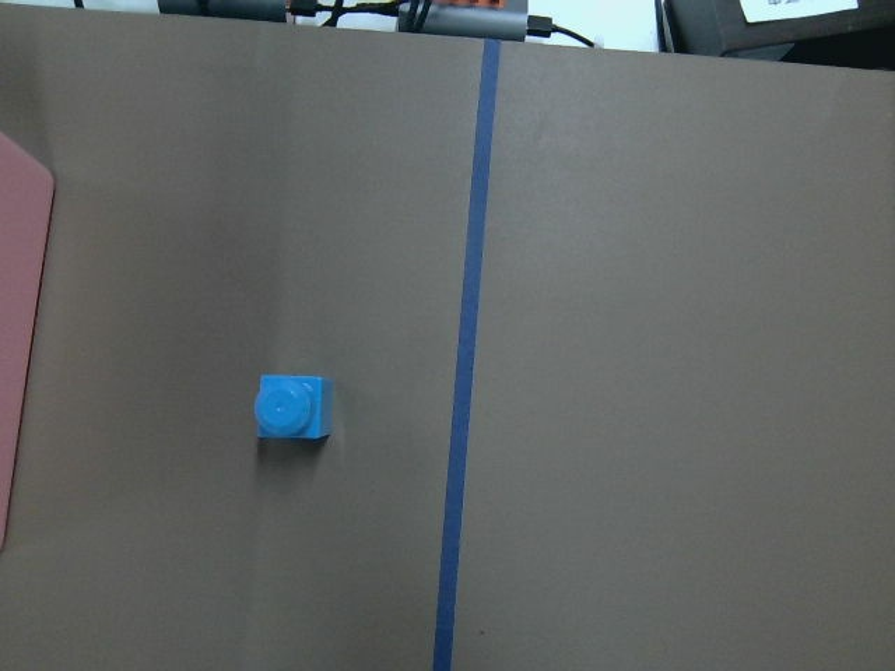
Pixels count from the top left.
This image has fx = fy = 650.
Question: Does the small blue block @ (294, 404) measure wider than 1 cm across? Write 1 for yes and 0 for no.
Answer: 1

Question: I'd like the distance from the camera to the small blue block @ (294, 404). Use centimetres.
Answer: 31.0 cm

